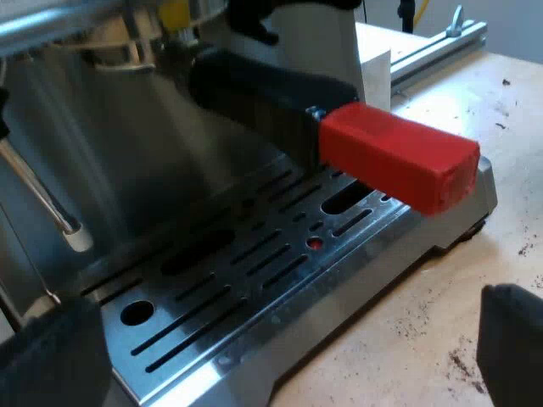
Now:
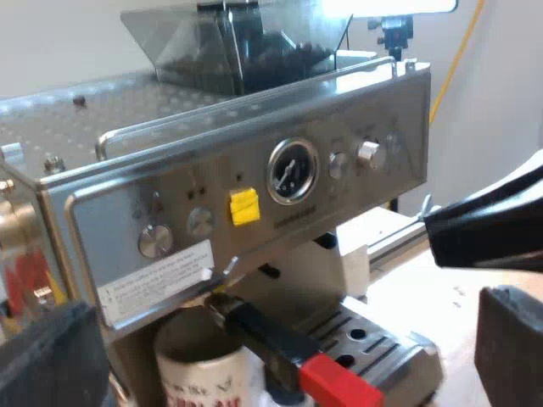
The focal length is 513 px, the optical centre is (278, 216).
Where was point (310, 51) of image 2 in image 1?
out of view
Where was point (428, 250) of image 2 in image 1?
[460, 71]
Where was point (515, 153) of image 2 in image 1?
out of view
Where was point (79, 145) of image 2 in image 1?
out of view
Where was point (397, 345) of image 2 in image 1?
hidden
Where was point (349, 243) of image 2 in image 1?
[367, 51]
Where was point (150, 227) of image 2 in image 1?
out of view
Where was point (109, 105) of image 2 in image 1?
out of view
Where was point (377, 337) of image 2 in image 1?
hidden
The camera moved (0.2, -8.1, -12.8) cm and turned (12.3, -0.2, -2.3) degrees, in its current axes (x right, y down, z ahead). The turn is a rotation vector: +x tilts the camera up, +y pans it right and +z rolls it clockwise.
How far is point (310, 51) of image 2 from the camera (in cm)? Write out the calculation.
Match in image 1: out of view, so can't triangulate
Depth: about 38.4 cm
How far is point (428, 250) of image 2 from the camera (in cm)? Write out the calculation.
Match in image 1: (460, 71)
Lens distortion: small
Without the rotation = (460, 71) rotated by (-12.3, 0.2, 2.3) degrees = (459, 192)
Shift in y = 192 - 250 = -58 px
Pixels from centre = 192 - 216 = -24 px
Depth = (focal length * move down - pixels from centre * move ahead) / shift = (513 * (-8.1) - (-24) * (-12.8)) / (-58) = (-4155.3 - 307.2) / (-58) = -4462.5 / (-58) = 76.9 cm
